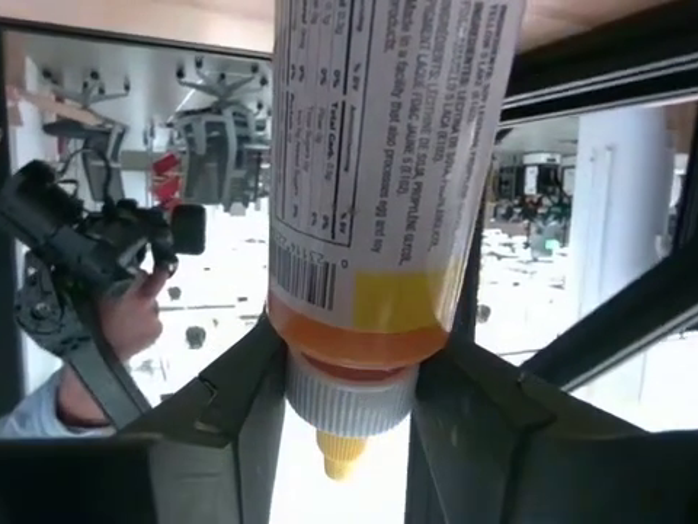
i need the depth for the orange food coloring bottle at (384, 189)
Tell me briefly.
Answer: Looks like 6.5 cm.
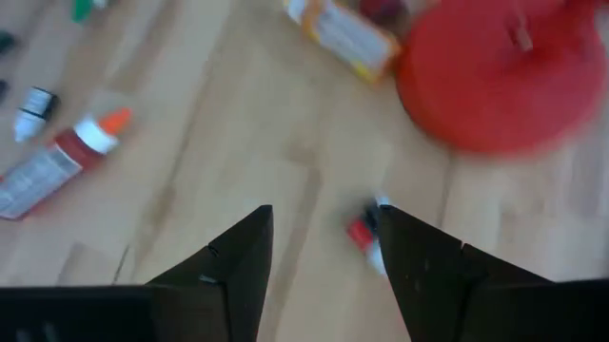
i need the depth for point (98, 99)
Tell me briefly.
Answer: Looks like 27.4 cm.
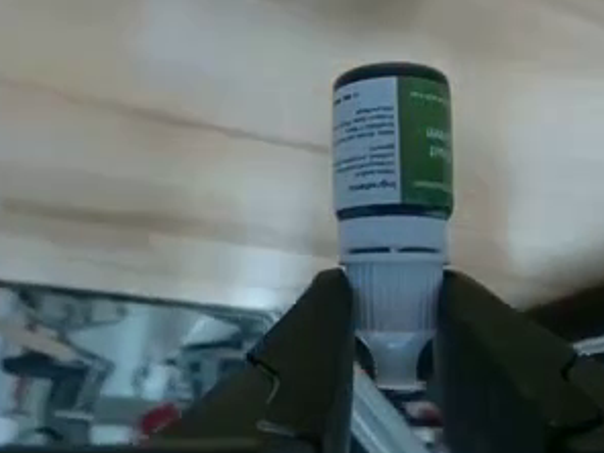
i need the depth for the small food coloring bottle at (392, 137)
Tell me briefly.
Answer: Looks like 9.6 cm.
